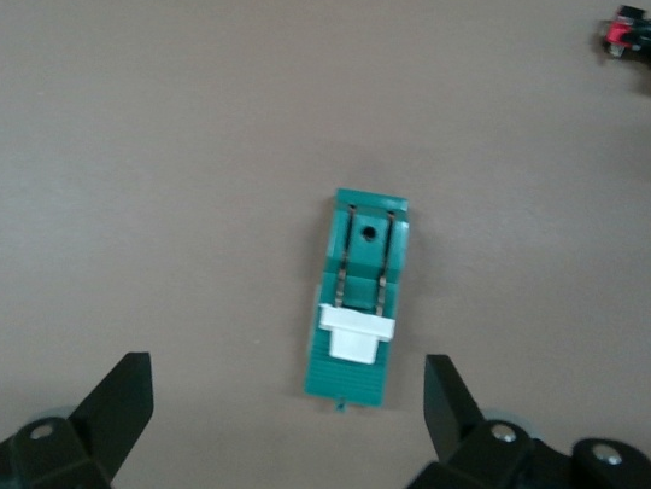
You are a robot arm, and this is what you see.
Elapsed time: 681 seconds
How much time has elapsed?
681 seconds have elapsed.
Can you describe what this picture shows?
A teal plastic piece with a white part across it lies on a plain grey-beige surface, with black gripper fingers at the bottom corners and a small red and black object at the top right.
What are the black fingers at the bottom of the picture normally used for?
Gripping and picking up objects
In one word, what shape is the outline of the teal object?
Rectangular
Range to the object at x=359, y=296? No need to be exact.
26 cm
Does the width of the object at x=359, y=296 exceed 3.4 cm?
yes
